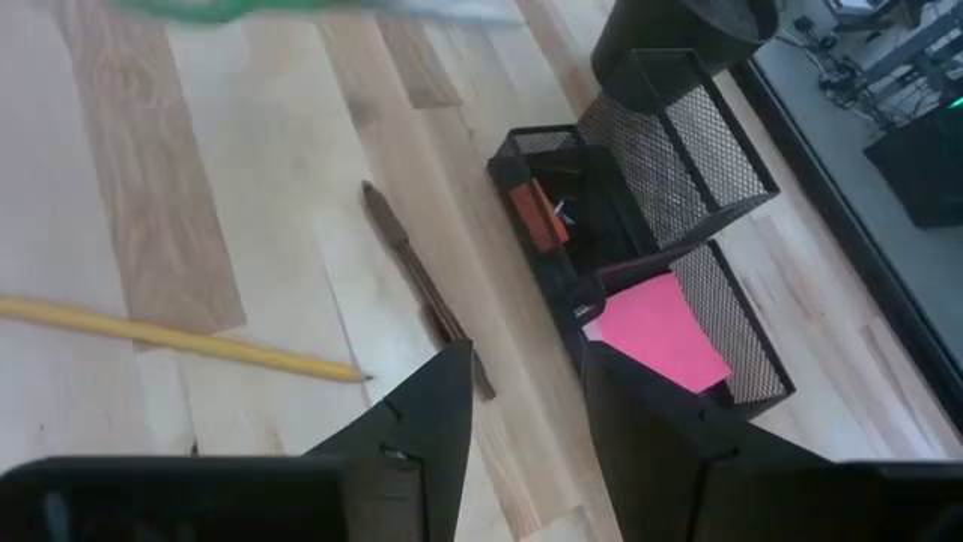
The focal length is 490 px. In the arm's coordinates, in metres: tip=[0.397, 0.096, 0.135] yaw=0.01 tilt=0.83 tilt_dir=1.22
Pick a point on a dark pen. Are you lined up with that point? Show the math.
Dark pen: pixel (426, 286)
Where the gripper would land, going straight down: (392, 427)
Offset right in the picture ~ 0.014 m
Offset up in the picture ~ 0.077 m
Picture right, in the arm's axes = (cos(yaw), sin(yaw)) = (cos(0.01), sin(0.01)) = (1.000, 0.010)
Picture up, in the arm's axes = (-sin(yaw), cos(yaw)) = (-0.010, 1.000)
Move = offset right * picture right + offset up * picture up = 0.014 * (1.000, 0.010) + 0.077 * (-0.010, 1.000) = (0.013, 0.077) m
Target = tip + move = (0.397, 0.096) + (0.013, 0.077) = (0.410, 0.173) m
Distance to move = sqrt(0.013**2 + 0.077**2) = 0.078 m
Lined up (within 0.02 m)? 0.078 >= 0.02, so no
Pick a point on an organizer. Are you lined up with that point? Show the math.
Organizer: pixel (661, 166)
Where the gripper would land, going straight down: (392, 427)
Offset right in the picture ~ 0.123 m
Offset up in the picture ~ 0.135 m
Picture right, in the arm's axes = (cos(yaw), sin(yaw)) = (cos(0.01), sin(0.01)) = (1.000, 0.010)
Picture up, in the arm's axes = (-sin(yaw), cos(yaw)) = (-0.010, 1.000)
Move = offset right * picture right + offset up * picture up = 0.123 * (1.000, 0.010) + 0.135 * (-0.010, 1.000) = (0.122, 0.136) m
Target = tip + move = (0.397, 0.096) + (0.122, 0.136) = (0.519, 0.232) m
Distance to move = sqrt(0.122**2 + 0.136**2) = 0.183 m
Lined up (within 0.02 m)? 0.183 >= 0.02, so no
